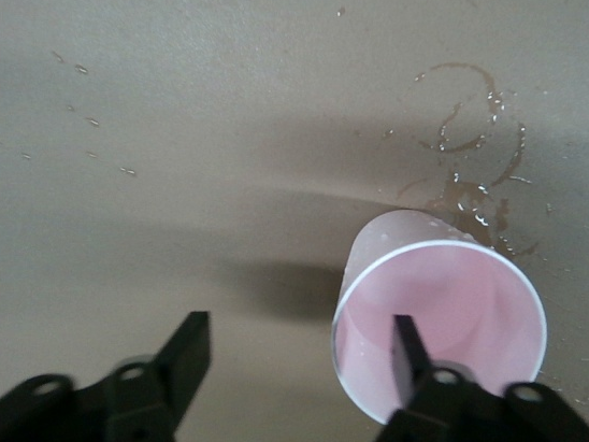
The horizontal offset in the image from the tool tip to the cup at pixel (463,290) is 8 cm to the right.
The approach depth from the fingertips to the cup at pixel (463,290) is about 5 cm.
